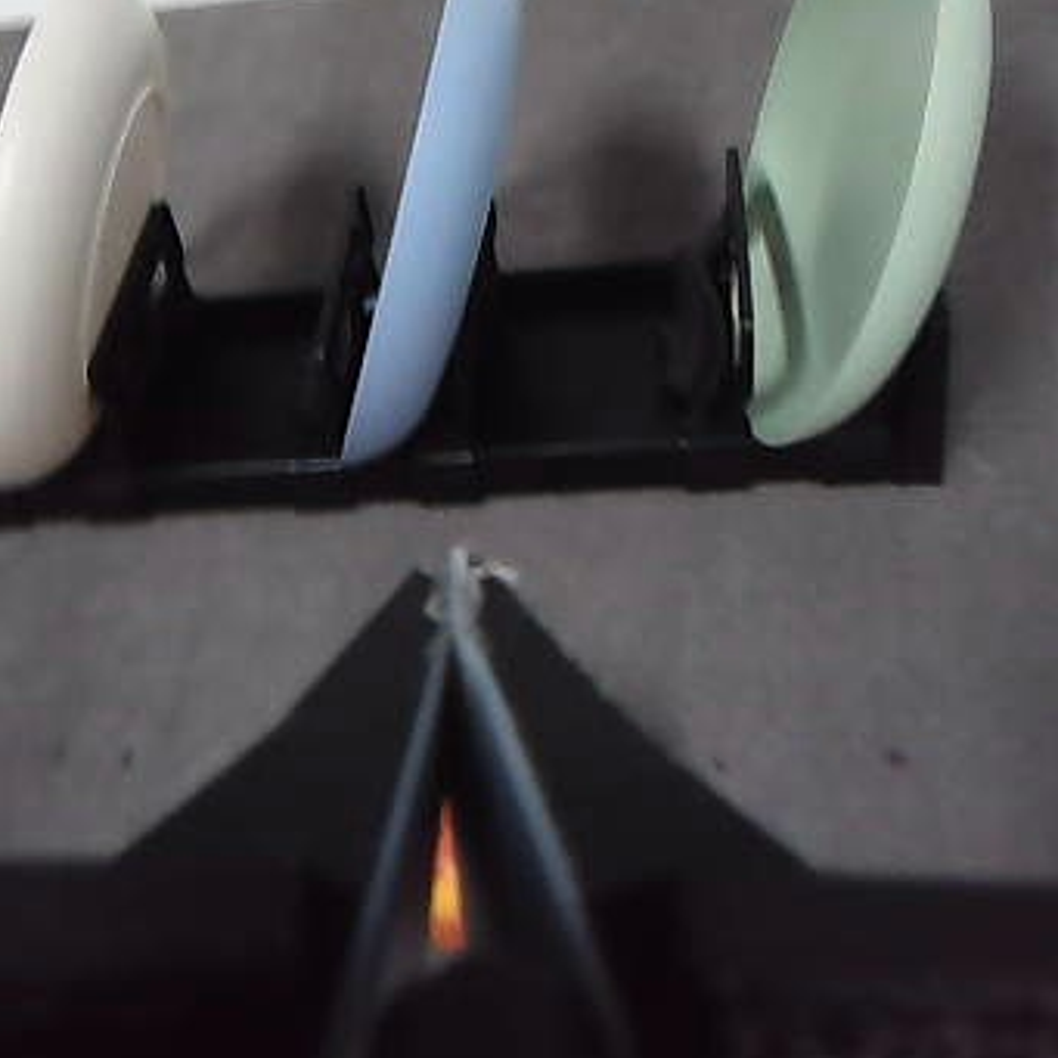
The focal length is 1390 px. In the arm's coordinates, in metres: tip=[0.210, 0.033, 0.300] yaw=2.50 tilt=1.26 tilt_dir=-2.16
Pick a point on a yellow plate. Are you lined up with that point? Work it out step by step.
Yellow plate: pixel (63, 259)
Where the gripper would land if it went straight down: below the image
Error right in the image ≈ -0.156 m
Error up in the image ≈ 0.280 m
Image right, in the arm's axes = (cos(yaw), sin(yaw)) = (cos(2.50), sin(2.50)) = (-0.801, 0.598)
Image up, in the arm's axes = (-sin(yaw), cos(yaw)) = (-0.598, -0.801)
Move = error right × image right + error up × image up = -0.156 × (-0.801, 0.598) + 0.280 × (-0.598, -0.801) = (-0.042, -0.318) m
Goal = tip + move = (0.210, 0.033) + (-0.042, -0.318) = (0.168, -0.285) m
Distance to move = √((-0.042)² + (-0.318)²) = 0.321 m
Lined up (within 0.02 m)? 0.321 ≥ 0.02, so no
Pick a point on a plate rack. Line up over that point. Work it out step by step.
Plate rack: pixel (259, 448)
Where the gripper would land if it went straight down: below the image
Error right in the image ≈ -0.126 m
Error up in the image ≈ 0.316 m
Image right, in the arm's axes = (cos(yaw), sin(yaw)) = (cos(2.50), sin(2.50)) = (-0.801, 0.598)
Image up, in the arm's axes = (-sin(yaw), cos(yaw)) = (-0.598, -0.801)
Move = error right × image right + error up × image up = -0.126 × (-0.801, 0.598) + 0.316 × (-0.598, -0.801) = (-0.088, -0.328) m
Goal = tip + move = (0.210, 0.033) + (-0.088, -0.328) = (0.122, -0.295) m
Distance to move = √((-0.088)² + (-0.328)²) = 0.340 m
Lined up to begin with (within 0.02 m)? 0.340 ≥ 0.02, so no
